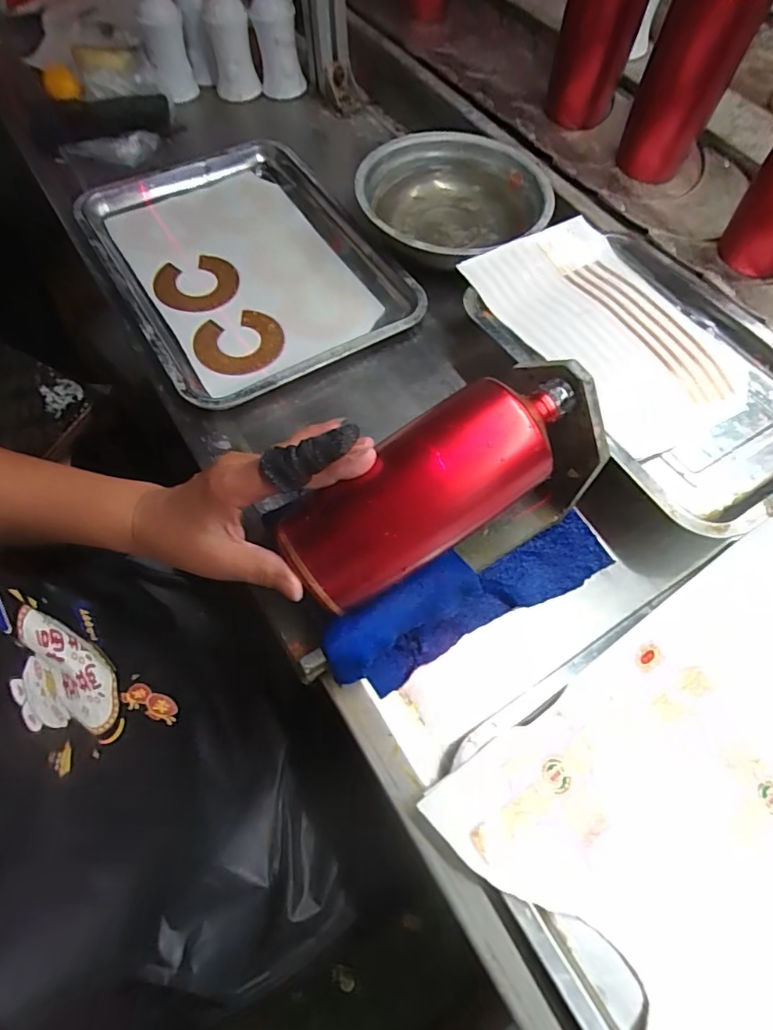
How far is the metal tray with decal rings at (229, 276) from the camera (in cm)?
55.8
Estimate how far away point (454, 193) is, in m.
0.532
